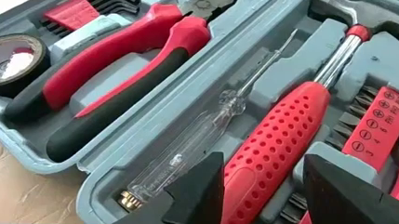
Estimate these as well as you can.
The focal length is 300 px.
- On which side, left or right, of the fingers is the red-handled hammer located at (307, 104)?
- Right.
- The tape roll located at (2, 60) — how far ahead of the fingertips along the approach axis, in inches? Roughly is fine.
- 3 in.
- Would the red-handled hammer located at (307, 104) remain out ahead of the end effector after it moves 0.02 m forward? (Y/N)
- Y.
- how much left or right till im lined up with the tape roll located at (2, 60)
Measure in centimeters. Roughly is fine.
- Left 14 cm.
